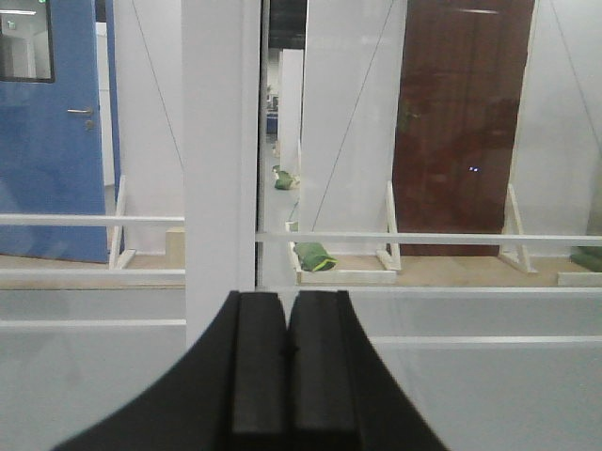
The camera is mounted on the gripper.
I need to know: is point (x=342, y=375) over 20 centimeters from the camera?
no
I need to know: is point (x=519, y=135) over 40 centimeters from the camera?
yes
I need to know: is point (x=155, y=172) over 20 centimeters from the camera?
yes
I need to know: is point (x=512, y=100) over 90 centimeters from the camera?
no
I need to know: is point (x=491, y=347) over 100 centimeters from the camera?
no
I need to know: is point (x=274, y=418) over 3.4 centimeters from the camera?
yes
